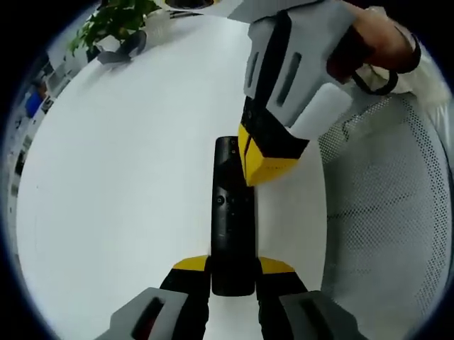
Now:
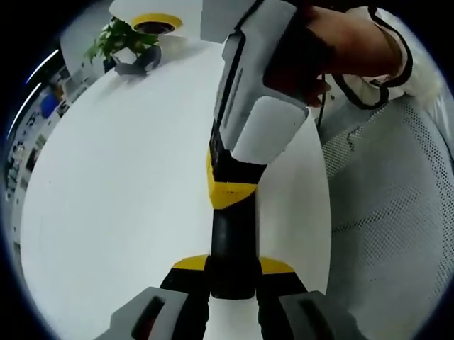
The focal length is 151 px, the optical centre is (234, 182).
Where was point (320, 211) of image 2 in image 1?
[316, 206]
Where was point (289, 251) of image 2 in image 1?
[286, 247]
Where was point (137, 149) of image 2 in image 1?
[123, 145]
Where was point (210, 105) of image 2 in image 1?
[200, 92]
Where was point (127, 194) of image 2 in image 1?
[117, 195]
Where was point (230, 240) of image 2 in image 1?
[229, 242]
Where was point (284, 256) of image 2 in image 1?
[281, 252]
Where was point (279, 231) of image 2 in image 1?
[276, 228]
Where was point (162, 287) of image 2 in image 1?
on the gripper
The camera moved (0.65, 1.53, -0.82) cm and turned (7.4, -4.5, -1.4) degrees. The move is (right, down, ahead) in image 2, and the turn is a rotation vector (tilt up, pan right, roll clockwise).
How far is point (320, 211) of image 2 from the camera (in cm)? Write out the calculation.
Same point in image 1: (316, 206)
Lens distortion: too large to triangulate
Depth by eye ≈ 14.0 cm
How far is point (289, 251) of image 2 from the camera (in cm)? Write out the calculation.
Same point in image 1: (286, 247)
Lens distortion: too large to triangulate
Depth by eye ≈ 12.5 cm
